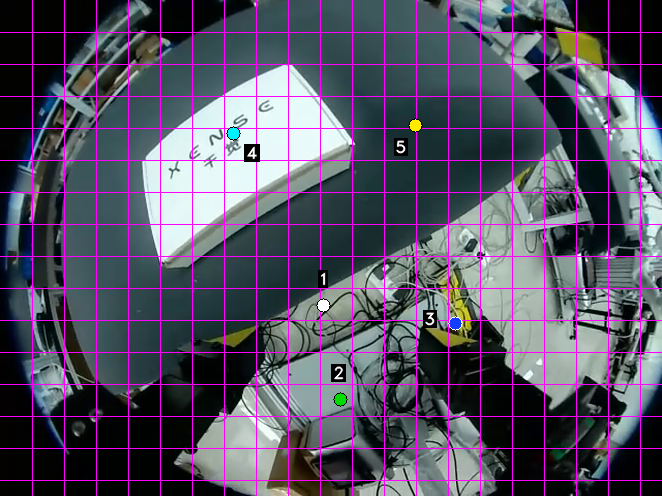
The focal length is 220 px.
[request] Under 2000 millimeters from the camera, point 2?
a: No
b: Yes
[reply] b
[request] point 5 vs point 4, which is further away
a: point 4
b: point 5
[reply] b
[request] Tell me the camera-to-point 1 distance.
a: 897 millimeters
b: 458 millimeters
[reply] a
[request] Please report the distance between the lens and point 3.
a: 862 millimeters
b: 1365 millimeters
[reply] a
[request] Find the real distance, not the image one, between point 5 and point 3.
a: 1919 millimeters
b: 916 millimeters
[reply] b
